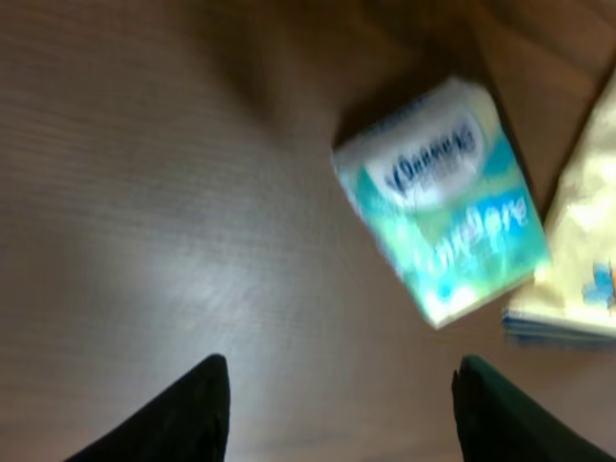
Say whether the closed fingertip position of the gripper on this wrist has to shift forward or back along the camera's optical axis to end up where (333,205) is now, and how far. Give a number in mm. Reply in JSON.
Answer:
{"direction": "forward", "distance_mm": 63}

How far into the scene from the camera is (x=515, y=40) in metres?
0.138

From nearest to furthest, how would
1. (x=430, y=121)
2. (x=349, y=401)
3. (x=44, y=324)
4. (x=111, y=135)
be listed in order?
(x=430, y=121)
(x=111, y=135)
(x=44, y=324)
(x=349, y=401)

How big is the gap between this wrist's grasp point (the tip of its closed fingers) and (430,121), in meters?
0.076

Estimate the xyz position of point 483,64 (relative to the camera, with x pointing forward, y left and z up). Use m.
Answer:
(0.140, -0.061, 0.058)

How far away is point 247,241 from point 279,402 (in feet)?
0.280

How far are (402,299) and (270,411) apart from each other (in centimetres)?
8.4

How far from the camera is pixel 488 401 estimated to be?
0.067m

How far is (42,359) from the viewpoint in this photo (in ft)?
0.581

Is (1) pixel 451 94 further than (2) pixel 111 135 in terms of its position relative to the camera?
No

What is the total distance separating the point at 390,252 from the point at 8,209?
132 millimetres

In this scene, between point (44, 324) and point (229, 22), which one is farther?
point (44, 324)

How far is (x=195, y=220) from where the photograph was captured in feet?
0.516

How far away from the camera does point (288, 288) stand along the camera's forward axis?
0.172 metres

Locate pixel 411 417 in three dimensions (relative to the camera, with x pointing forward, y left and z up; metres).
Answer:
(0.210, -0.053, -0.096)

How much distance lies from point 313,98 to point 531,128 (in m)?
0.083

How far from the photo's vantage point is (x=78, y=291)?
16.6 cm

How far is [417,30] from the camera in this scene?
0.135m

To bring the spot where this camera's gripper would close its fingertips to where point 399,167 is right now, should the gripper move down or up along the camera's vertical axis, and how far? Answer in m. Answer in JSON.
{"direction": "up", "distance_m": 0.053}

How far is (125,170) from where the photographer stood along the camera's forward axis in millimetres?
148

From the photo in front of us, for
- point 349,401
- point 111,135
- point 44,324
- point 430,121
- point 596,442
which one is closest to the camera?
point 430,121

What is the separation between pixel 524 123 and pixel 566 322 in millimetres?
83

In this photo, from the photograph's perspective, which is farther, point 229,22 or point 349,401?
point 349,401

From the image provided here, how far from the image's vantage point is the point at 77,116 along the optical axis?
13.9 centimetres

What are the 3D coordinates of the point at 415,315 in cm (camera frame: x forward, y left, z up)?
(18.4, -4.8, -3.8)

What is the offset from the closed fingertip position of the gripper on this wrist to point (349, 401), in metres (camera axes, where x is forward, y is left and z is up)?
(0.107, -0.015, -0.049)

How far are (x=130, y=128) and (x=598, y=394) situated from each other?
0.862 feet
